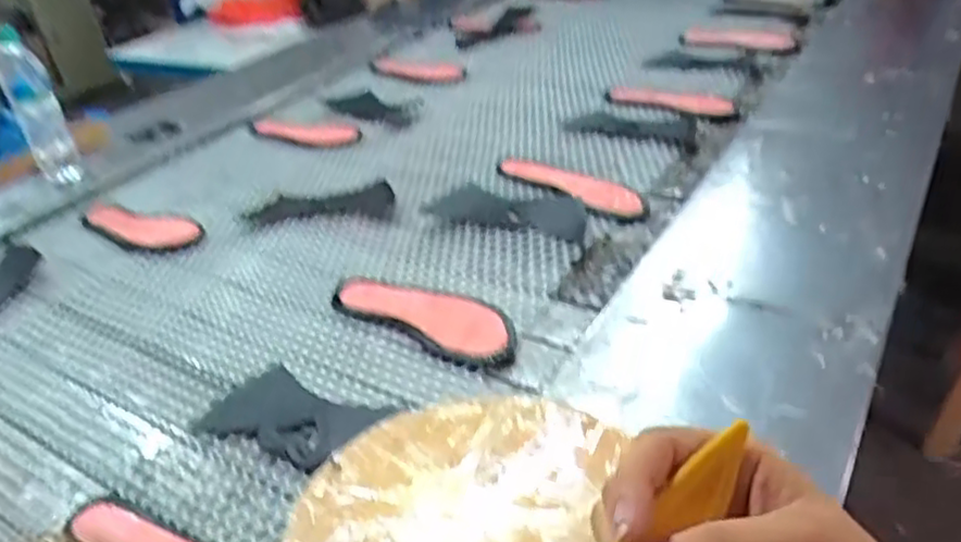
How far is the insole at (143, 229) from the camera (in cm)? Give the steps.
Edges: (82, 216), (203, 237)
Physical size ≈ 17.2 cm
Size in pixels = √((203 − 82)² + (237 − 216)²) = 123 px
Focal length ≈ 710 px
Distance from the camera = focal length × physical size / size in pixels = 710 × 17.2 / 123 = 99.3 cm
